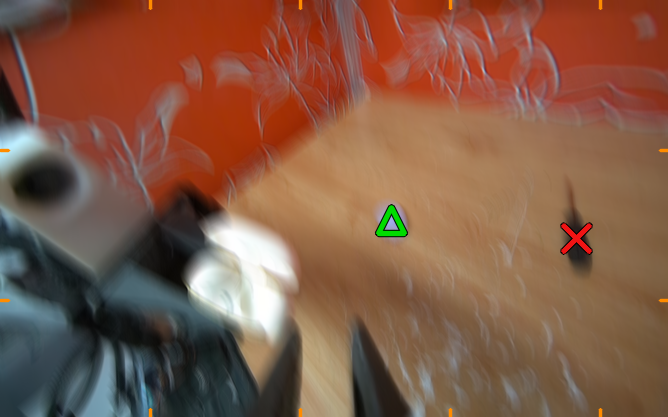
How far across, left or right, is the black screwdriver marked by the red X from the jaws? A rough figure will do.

13 inches to the right.

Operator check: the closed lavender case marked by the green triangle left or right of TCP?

Right.

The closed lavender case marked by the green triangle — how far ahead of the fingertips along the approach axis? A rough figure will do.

11 inches.

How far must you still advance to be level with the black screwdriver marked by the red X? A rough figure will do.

7 inches.

